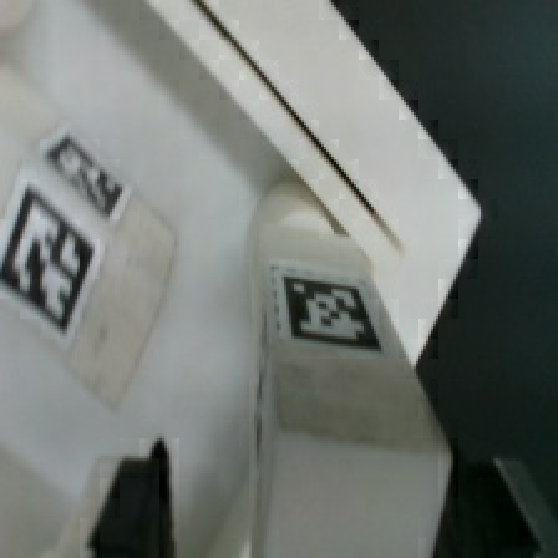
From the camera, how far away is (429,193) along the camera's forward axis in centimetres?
13.3

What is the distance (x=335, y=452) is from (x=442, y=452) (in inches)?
0.82

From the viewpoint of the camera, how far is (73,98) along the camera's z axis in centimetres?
14.0

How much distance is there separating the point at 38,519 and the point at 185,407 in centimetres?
7.0

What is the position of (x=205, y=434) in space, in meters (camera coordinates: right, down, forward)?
(-0.034, 0.040, 0.173)

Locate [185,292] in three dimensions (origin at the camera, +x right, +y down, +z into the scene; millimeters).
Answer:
(-39, 4, 159)

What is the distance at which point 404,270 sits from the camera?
138 millimetres

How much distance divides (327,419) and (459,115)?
12.0 centimetres

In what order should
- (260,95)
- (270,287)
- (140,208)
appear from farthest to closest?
(140,208) > (260,95) > (270,287)

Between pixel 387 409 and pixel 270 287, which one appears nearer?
pixel 387 409

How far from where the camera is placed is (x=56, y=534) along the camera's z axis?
0.17 m

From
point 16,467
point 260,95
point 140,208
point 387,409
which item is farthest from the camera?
point 16,467

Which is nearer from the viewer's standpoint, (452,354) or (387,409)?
(387,409)

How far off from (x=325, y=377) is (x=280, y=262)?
36 millimetres

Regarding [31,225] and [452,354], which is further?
[452,354]

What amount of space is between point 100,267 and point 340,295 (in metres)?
0.07

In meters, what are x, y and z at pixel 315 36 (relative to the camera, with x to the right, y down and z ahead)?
(0.010, -0.040, 0.119)

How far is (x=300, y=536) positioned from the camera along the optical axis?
0.07 meters

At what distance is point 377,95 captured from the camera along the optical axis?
12.5cm

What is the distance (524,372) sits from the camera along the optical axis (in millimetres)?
189

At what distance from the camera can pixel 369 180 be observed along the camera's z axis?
130 millimetres

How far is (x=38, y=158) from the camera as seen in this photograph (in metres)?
0.12
